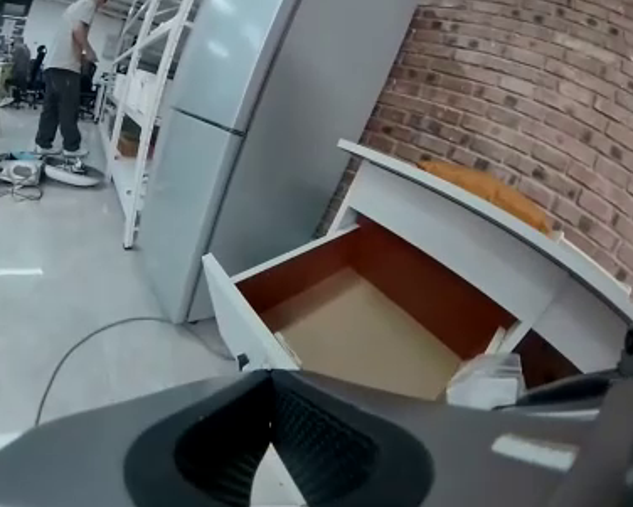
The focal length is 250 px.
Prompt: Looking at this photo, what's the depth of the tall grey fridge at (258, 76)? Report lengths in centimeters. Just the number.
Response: 49.2

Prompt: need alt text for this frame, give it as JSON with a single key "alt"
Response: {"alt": "Tilted wrist-camera view of an open drawer, with a person standing in the background"}

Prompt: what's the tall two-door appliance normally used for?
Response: keeping food cold

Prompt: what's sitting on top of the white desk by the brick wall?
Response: an orange-brown object

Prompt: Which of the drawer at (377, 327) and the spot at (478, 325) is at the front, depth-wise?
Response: spot at (478, 325)

